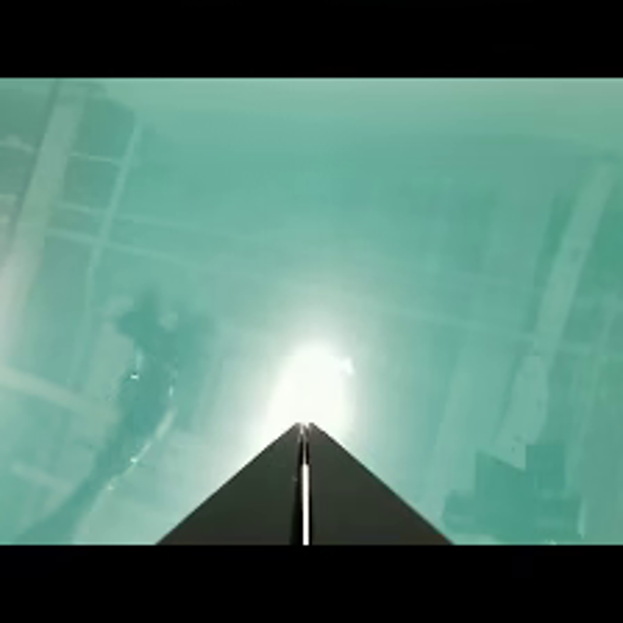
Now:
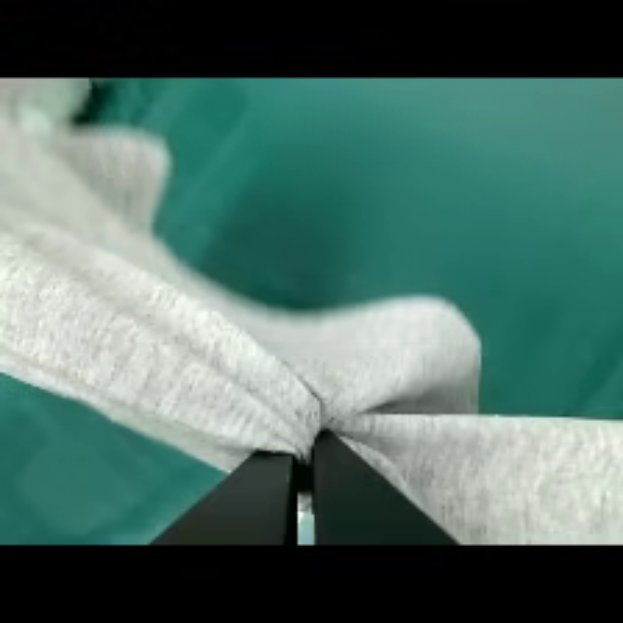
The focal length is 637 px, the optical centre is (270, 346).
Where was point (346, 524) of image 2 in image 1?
on the gripper
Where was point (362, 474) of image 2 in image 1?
on the gripper
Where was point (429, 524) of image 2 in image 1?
on the gripper
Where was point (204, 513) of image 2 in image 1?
on the gripper
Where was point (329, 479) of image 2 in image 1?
on the gripper
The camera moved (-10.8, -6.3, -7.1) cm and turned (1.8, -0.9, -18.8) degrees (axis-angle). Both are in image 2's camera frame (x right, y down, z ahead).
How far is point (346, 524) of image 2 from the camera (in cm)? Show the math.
Match in image 1: it moves with the camera, so can't triangulate
Depth ≈ 11.1 cm
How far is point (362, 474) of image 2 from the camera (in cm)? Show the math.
Match in image 1: it moves with the camera, so can't triangulate
Depth ≈ 13.1 cm
